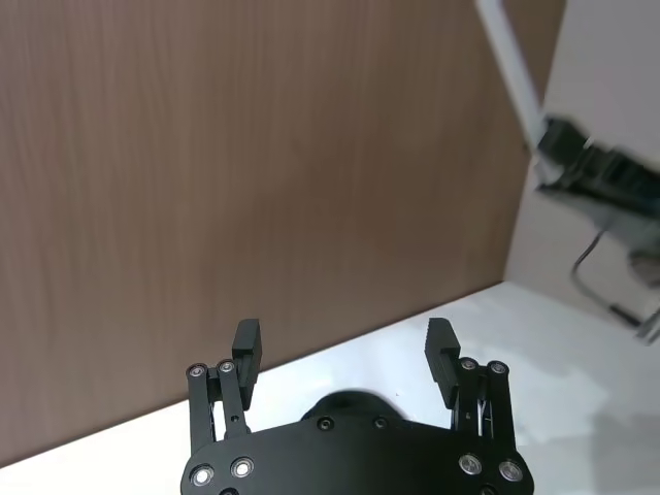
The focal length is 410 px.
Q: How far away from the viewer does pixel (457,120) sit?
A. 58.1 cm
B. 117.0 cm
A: A
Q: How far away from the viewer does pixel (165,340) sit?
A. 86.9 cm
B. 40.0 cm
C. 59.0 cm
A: B
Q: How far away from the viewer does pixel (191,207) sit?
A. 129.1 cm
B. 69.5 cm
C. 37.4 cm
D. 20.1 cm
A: C
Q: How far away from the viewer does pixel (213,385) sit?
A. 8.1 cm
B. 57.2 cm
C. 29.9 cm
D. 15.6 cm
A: D
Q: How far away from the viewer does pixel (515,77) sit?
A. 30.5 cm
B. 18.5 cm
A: B
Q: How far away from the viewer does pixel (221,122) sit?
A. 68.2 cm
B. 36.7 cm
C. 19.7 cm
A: B
